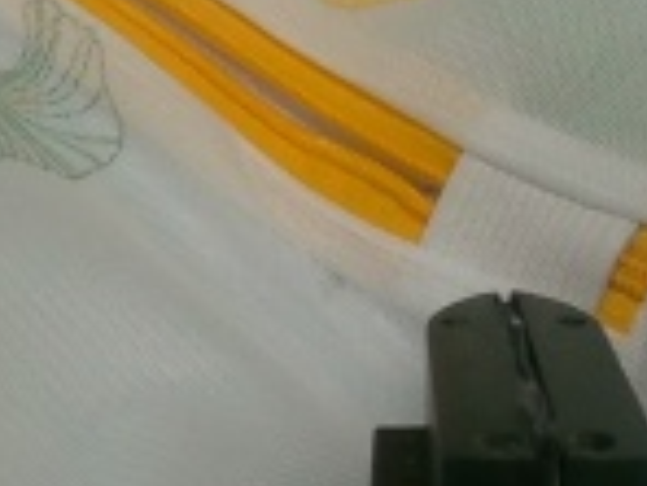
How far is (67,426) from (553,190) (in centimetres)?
5.9

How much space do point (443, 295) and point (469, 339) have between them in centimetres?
1.4

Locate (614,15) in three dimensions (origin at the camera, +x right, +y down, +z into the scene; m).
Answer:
(0.035, -0.027, 0.112)

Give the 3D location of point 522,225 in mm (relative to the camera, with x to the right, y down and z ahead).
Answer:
(21, -2, 101)

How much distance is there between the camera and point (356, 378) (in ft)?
0.329

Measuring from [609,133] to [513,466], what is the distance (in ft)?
0.157

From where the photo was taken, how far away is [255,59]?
0.128m

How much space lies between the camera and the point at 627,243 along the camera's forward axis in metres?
0.097

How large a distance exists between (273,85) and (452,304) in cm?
4.4

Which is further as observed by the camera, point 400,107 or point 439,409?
point 400,107

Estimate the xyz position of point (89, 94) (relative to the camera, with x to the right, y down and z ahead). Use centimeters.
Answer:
(-3.1, -2.0, 13.6)

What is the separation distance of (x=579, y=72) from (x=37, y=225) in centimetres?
6.9

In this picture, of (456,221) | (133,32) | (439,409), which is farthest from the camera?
(133,32)

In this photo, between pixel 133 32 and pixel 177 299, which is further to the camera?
pixel 133 32

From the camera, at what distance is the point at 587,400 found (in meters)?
0.076

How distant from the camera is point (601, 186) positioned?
0.101 meters

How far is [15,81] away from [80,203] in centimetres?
2.8

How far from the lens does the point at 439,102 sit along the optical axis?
0.114 m

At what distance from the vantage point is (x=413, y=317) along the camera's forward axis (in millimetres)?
102

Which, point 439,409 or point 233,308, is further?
point 233,308

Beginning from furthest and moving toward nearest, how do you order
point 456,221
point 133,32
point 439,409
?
point 133,32 → point 456,221 → point 439,409

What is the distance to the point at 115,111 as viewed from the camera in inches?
5.22

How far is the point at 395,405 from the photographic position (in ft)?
0.324
